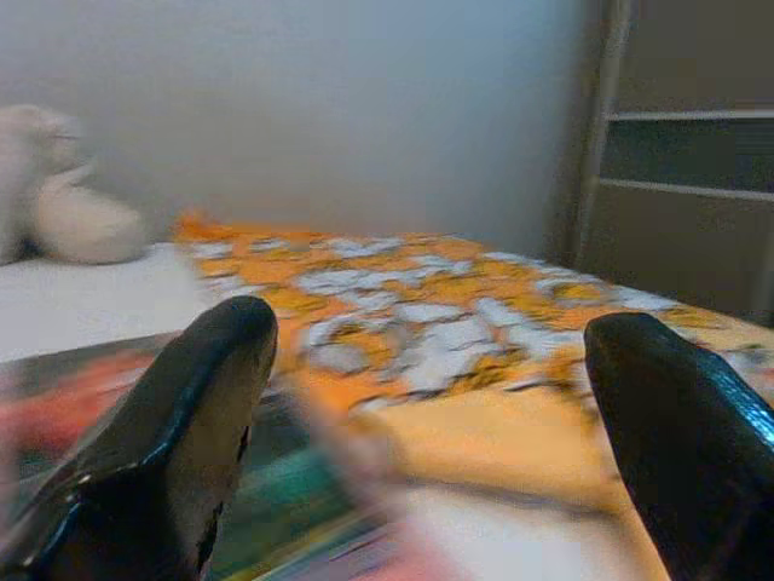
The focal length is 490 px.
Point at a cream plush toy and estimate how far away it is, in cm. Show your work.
Pixel: (74, 224)
Edges: (73, 119), (73, 260)
Size in pixels = 260 - 119 = 141 px
Physical size ≈ 26.2 cm
Distance = focal length · physical size / size in pixels = 490 · 26.2 / 141 = 91.0 cm
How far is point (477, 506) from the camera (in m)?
0.356
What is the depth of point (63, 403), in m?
0.268
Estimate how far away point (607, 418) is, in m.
0.095
